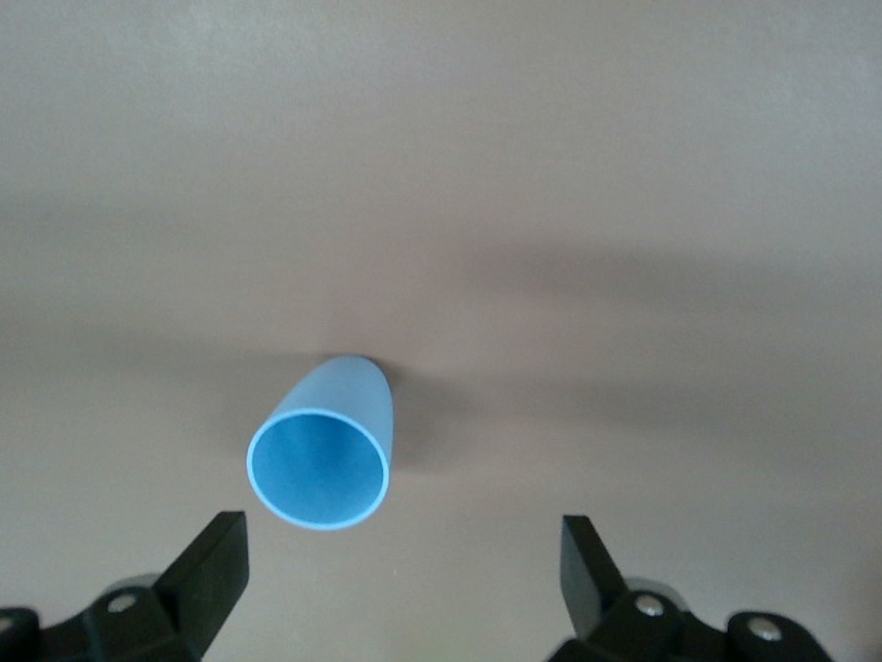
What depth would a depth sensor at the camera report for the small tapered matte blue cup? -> The depth of the small tapered matte blue cup is 35.6 cm.
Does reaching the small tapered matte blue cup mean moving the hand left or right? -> The lateral correction needed for the small tapered matte blue cup is to the left.
